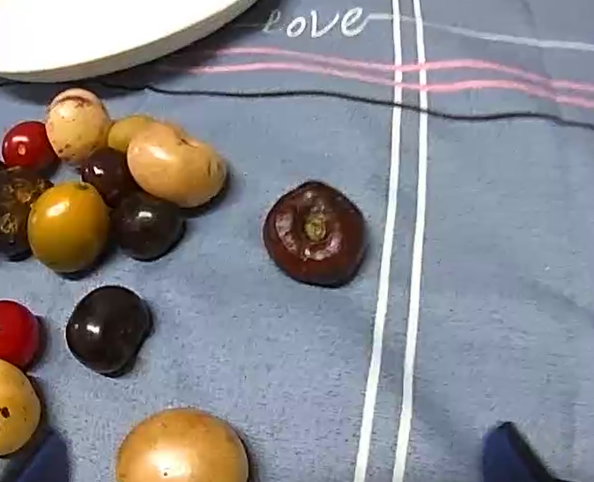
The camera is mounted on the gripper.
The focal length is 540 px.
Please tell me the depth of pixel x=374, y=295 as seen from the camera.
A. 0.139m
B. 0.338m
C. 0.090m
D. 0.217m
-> D
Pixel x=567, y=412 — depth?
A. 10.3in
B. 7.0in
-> B
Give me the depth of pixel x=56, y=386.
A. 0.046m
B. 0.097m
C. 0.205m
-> C
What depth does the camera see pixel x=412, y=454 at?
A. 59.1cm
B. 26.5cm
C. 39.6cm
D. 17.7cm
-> D
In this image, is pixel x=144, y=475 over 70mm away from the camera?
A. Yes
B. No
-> A
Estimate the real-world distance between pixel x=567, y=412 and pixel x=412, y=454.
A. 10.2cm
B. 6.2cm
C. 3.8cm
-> B
